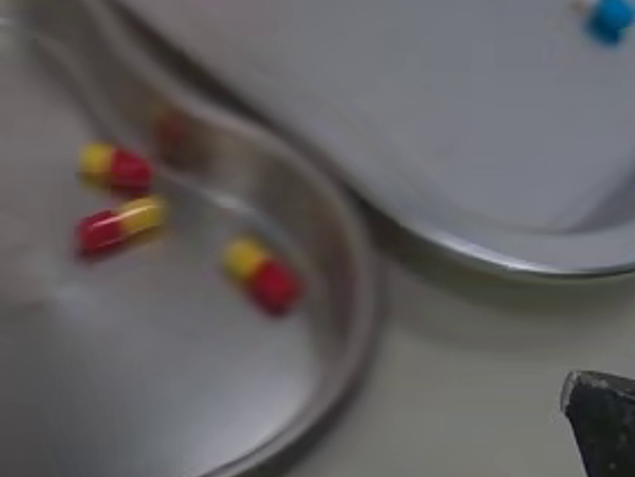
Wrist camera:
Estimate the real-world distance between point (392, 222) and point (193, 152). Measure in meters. Approx. 0.054 m
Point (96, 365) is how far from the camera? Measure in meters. Approx. 0.190 m
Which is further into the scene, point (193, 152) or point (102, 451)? Point (193, 152)
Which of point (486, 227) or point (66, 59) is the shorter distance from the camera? Point (486, 227)
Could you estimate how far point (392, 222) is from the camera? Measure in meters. Approx. 0.197 m
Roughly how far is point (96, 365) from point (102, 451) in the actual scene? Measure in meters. Approx. 0.022 m
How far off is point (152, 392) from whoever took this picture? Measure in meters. Approx. 0.186 m
